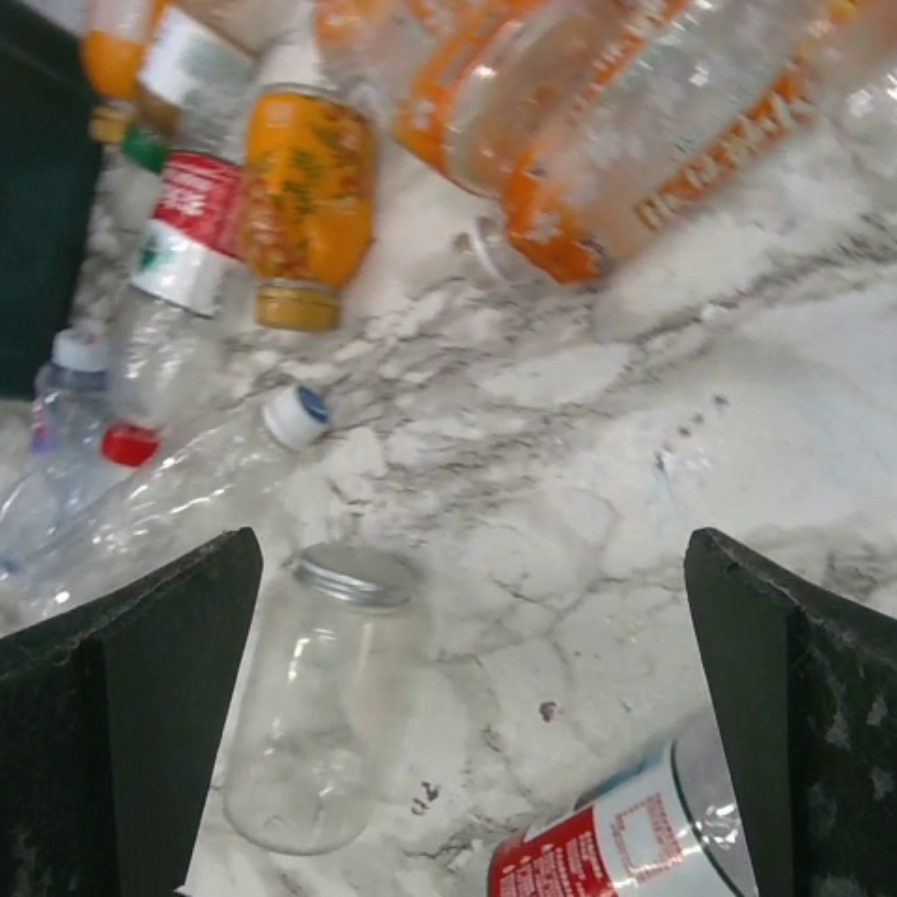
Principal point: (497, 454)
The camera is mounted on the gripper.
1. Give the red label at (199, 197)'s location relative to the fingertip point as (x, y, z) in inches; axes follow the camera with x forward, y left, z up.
[9.7, 6.1, 6.2]
